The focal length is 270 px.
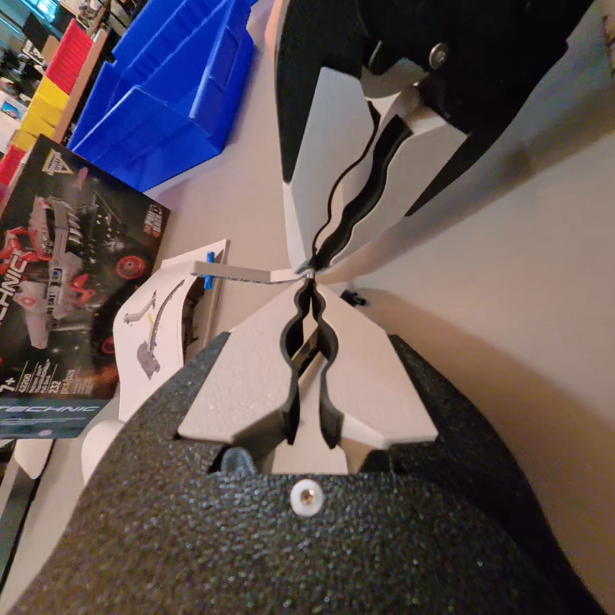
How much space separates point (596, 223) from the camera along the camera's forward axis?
12.0 cm

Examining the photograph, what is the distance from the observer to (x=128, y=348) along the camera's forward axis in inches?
11.10

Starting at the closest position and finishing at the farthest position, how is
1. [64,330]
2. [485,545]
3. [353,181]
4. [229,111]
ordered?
[485,545]
[353,181]
[64,330]
[229,111]

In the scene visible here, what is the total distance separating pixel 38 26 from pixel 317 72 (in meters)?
5.155

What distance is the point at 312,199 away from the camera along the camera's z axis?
0.121m

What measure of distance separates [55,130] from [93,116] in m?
1.396

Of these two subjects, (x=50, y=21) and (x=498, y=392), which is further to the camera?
(x=50, y=21)

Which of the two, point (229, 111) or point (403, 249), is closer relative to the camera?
point (403, 249)

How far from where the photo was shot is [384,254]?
0.576 ft

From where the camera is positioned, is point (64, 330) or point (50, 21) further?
point (50, 21)

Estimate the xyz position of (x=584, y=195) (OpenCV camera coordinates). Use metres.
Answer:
(0.128, -0.052, 0.125)

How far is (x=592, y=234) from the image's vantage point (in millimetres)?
119

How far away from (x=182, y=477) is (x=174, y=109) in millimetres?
358

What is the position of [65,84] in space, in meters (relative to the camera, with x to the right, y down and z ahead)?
(-1.278, -1.182, 1.458)

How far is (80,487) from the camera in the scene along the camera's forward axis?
0.309 meters

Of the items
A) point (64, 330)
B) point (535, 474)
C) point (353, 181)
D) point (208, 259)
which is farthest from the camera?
point (64, 330)

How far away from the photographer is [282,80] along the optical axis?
0.284 ft

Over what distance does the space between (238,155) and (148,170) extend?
18.4cm

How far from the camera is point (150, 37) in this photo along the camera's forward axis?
42.1cm

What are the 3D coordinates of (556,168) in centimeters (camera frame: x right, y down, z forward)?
(12.4, -6.9, 13.5)

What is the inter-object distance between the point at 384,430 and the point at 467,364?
8.9cm

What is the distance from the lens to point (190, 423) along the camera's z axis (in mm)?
67

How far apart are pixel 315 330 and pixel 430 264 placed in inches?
3.09
